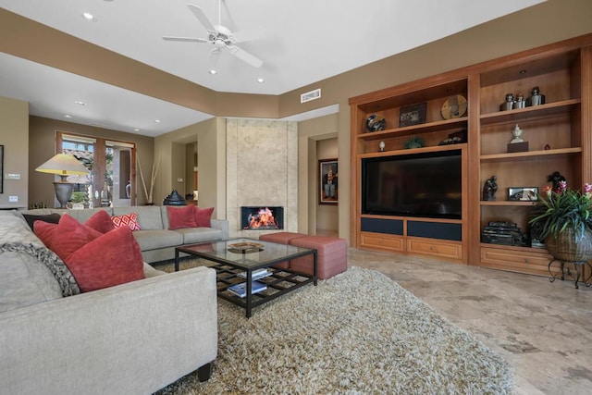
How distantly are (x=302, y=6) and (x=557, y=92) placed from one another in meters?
3.39

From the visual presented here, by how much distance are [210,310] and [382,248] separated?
3.53m

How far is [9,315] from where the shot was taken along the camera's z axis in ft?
2.58

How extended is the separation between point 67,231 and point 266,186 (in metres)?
4.66

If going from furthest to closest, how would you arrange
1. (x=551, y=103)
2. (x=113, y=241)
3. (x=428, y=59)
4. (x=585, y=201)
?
(x=428, y=59), (x=551, y=103), (x=585, y=201), (x=113, y=241)

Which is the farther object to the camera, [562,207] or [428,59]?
[428,59]

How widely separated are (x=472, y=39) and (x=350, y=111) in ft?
6.34

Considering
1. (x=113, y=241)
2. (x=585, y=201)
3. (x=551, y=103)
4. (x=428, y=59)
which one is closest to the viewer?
(x=113, y=241)

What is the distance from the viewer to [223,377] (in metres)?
1.32

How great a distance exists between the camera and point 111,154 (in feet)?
22.4

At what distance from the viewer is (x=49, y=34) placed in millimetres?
3375

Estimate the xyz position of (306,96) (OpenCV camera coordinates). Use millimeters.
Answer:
(219, -2073, 5242)

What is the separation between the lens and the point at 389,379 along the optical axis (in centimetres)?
131

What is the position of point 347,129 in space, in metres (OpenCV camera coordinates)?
(0.95, -1.27, 4.72)

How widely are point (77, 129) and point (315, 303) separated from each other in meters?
7.12

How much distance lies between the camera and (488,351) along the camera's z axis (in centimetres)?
154

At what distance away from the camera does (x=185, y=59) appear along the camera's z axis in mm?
4203

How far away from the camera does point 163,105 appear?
16.2 ft

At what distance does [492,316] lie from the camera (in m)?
2.02

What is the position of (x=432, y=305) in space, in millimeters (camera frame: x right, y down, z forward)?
(1184, 939, 2213)

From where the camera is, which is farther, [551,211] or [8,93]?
[8,93]

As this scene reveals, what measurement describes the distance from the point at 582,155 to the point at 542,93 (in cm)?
101
